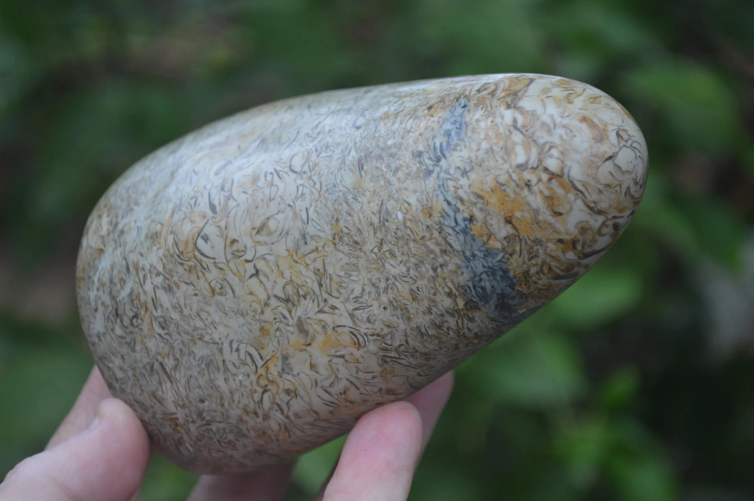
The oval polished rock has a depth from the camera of 0.207m.
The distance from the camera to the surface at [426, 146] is 0.201m.
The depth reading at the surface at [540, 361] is 0.289m.
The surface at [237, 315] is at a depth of 0.214m.
